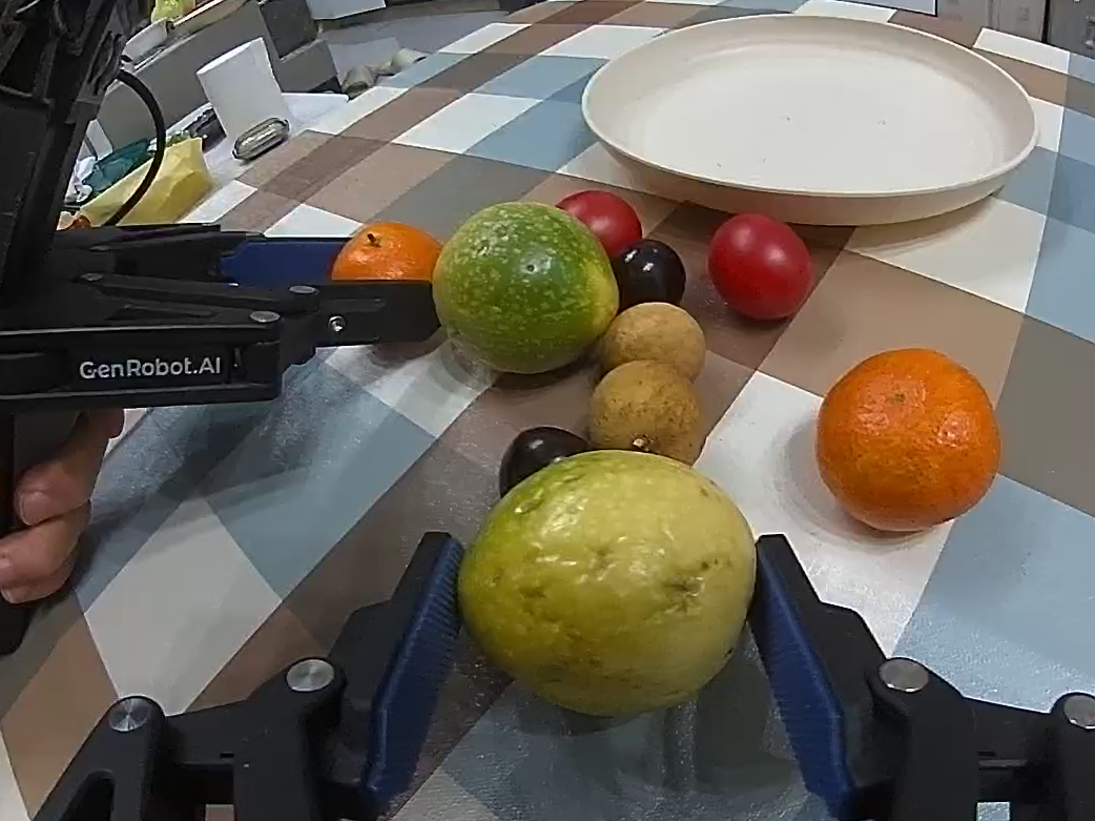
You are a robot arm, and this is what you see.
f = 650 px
1. Tell me the move, in the camera's own directions (left/right, up/down, forward/back), that brings the small orange located at (909, 432) to where the yellow-green fruit located at (605, 585) is.
left by 0.059 metres, then down by 0.021 metres, then back by 0.021 metres
2. Is the small orange located at (909, 432) down or up from the white plate located at (786, 115) as it appears in the image?
down
3. If the robot picked up the yellow-green fruit located at (605, 585) and carried it to the white plate located at (786, 115), would that object end up farther from the camera or closer to it than where it started?
farther
4. The white plate located at (786, 115) stays where it is. Does the yellow-green fruit located at (605, 585) need to be moved left or right to reach it?
right
5. Is a finger opening of 0.032 metres wide enough for the yellow-green fruit located at (605, 585)?
no
